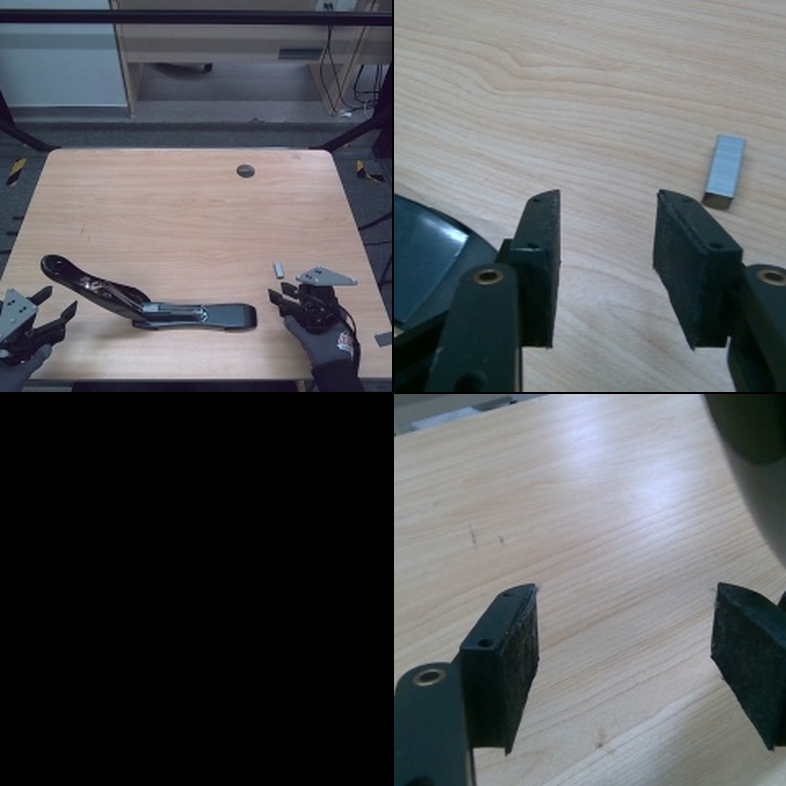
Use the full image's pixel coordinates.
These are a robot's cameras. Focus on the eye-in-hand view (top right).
how wide the staple strip near (x=726, y=170) is? (in cm) Leave out the unit.
1.3

Looking at this photo, what's the depth of the staple strip near (x=726, y=170)? (in cm) Leave out the unit.
16.0

